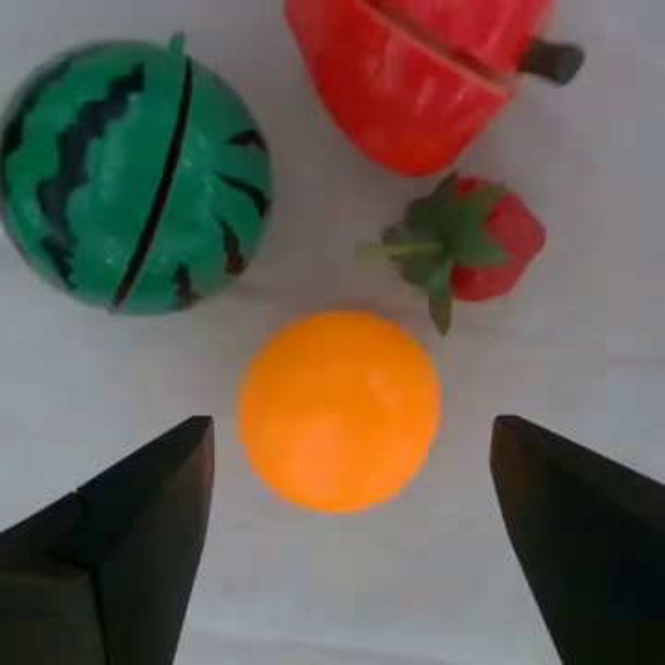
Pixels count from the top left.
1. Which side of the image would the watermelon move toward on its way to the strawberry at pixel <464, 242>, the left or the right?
right
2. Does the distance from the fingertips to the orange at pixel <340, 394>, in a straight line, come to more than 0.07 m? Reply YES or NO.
NO
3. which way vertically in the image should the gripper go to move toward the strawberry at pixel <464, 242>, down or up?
up
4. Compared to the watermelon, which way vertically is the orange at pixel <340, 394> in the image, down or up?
down
